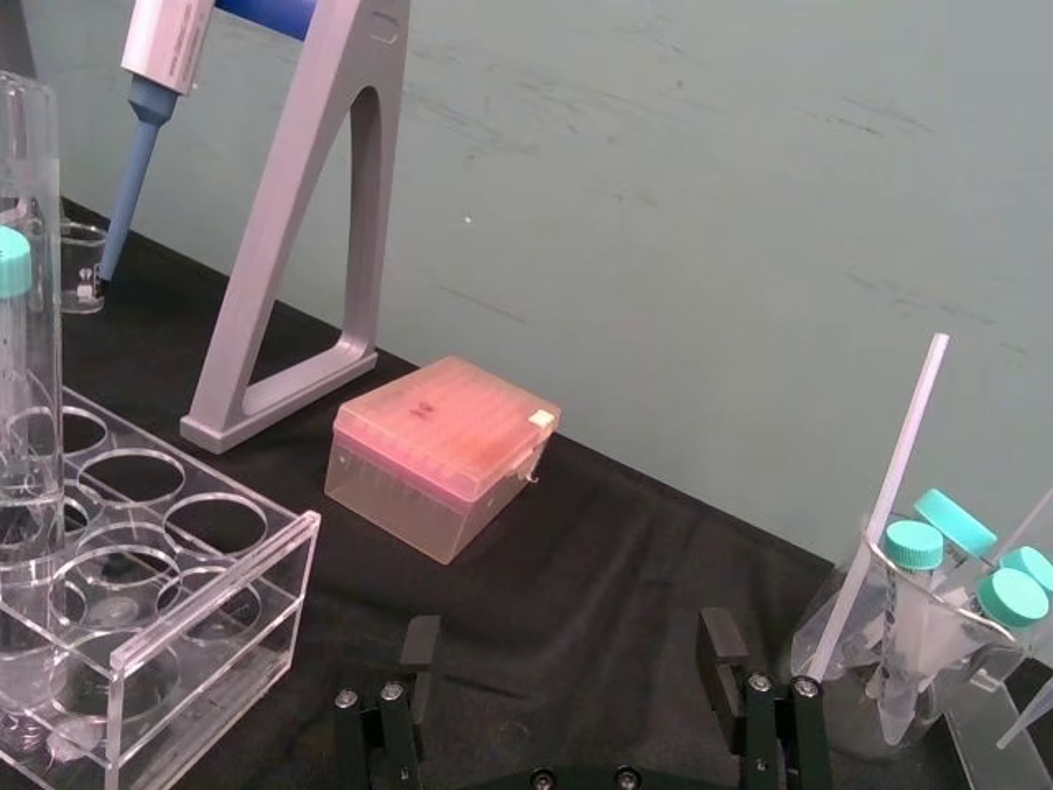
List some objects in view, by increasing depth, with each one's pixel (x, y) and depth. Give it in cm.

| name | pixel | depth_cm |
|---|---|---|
| clear glass cylinder | [30, 216] | 16.4 |
| tube with teal cap | [1012, 599] | 25.9 |
| tube with teal cap | [917, 548] | 26.1 |
| glass beaker | [961, 645] | 26.6 |
| tube with teal cap | [968, 540] | 28.6 |
| white blue pipette | [165, 41] | 29.6 |
| gray pipette stand | [352, 58] | 30.8 |
| pink pipette tip box | [433, 455] | 31.6 |
| small glass beaker | [81, 244] | 40.2 |

